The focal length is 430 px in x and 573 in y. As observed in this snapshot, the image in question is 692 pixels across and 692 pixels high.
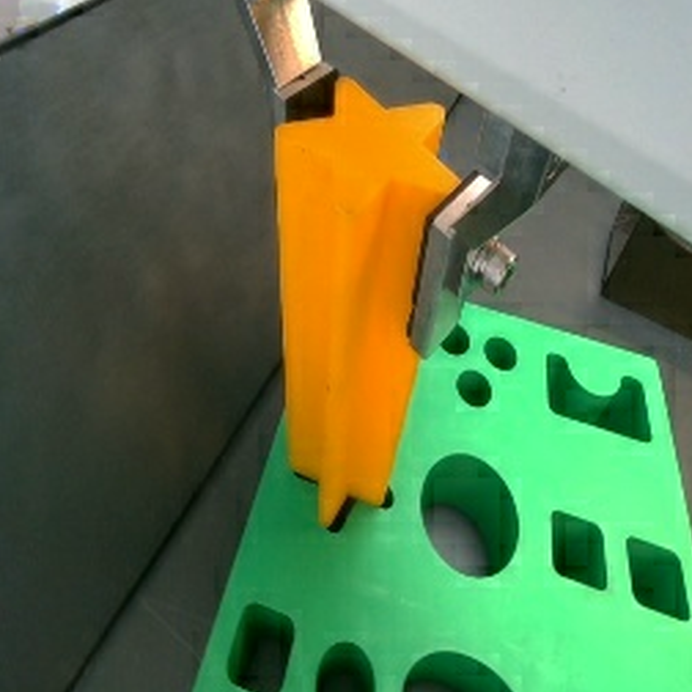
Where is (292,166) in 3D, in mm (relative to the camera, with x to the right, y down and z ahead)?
(-16, -40, 129)

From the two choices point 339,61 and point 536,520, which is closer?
point 536,520

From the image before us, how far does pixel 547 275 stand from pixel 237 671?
35.3cm

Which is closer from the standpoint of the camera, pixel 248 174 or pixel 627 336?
pixel 248 174

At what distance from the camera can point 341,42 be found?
40.1cm

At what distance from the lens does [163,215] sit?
0.889 feet

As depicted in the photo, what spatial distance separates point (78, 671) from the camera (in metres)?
0.224

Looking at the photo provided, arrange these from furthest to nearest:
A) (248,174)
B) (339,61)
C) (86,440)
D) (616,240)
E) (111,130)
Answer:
(616,240)
(339,61)
(248,174)
(111,130)
(86,440)

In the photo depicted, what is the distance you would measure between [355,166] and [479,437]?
170 mm

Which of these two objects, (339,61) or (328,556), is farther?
(339,61)

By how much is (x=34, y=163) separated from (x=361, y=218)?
0.204 meters

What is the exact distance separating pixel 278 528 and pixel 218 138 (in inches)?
8.15

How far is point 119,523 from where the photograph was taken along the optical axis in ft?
0.791

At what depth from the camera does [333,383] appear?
0.159m

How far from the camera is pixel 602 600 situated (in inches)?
8.37

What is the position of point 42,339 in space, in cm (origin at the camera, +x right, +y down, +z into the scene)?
(-15.9, -0.3, 22.0)

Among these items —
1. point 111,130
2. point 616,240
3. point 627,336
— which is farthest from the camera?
point 616,240

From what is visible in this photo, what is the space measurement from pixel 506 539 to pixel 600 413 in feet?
0.334

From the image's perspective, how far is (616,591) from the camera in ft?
0.706

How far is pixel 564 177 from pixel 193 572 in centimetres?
47.6

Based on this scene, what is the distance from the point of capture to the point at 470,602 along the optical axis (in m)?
0.208

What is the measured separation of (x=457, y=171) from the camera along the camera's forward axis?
477 millimetres

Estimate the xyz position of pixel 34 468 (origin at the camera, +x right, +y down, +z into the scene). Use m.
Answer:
(-0.159, 0.047, 0.214)
